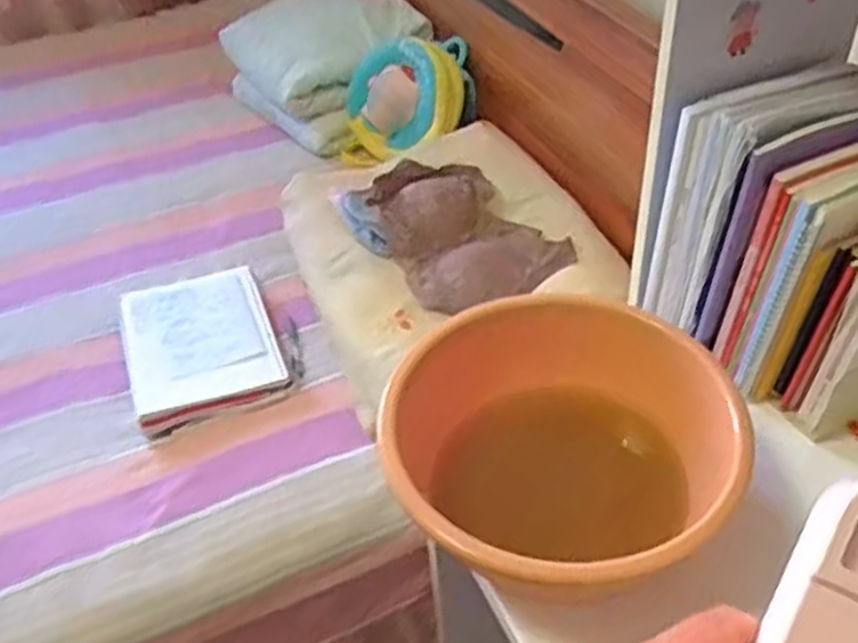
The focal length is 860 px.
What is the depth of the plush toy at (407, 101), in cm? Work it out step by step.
Opposite edges: (346, 102), (474, 102)
Physical span ≈ 25.5 cm
Span in the image = 474 - 346 = 128 px
Distance = focal length * physical span / span in the image = 860 * 25.5 / 128 = 171.3 cm
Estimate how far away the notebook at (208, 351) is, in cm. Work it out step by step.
Opposite edges: (131, 398), (287, 349)
Physical span ≈ 25.6 cm
Span in the image = sqrt((287 - 131)^2 + (398 - 349)^2) = 164 px
Distance = focal length * physical span / span in the image = 860 * 25.6 / 164 = 134.2 cm
